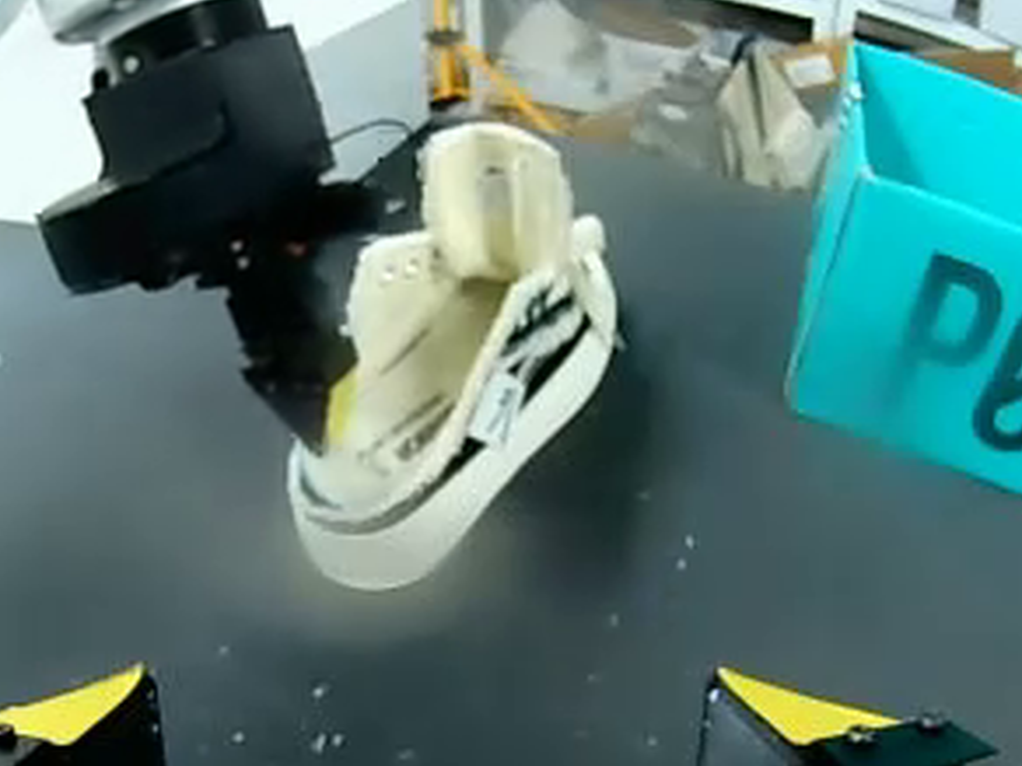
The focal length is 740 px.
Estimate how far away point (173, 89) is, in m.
0.215
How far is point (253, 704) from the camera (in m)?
0.296
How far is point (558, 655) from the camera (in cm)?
30.6
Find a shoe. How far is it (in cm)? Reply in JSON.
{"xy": [470, 421], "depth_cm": 32.7}
